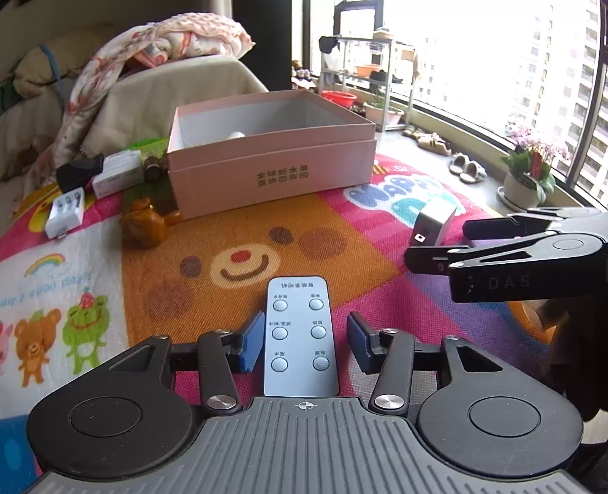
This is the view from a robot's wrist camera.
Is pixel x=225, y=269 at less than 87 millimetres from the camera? No
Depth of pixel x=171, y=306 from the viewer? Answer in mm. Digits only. 172
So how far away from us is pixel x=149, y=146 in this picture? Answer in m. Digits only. 0.395
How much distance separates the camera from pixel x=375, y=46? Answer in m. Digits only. 1.946
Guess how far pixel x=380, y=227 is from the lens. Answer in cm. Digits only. 23.6
